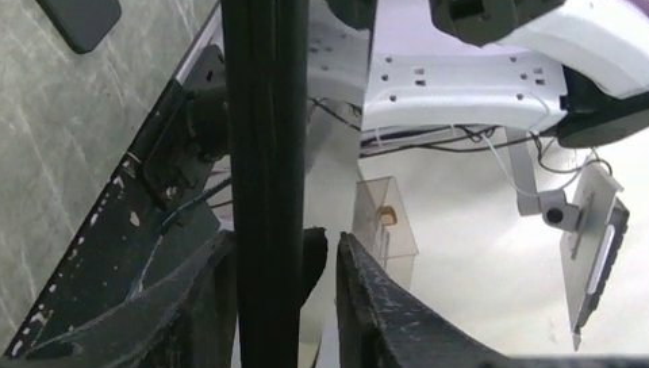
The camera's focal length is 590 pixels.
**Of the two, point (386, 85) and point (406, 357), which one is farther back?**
Point (386, 85)

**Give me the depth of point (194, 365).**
~8.6 cm

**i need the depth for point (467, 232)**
~98.7 cm

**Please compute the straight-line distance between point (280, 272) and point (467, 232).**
~91.7 cm

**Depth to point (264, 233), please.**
~10.1 cm

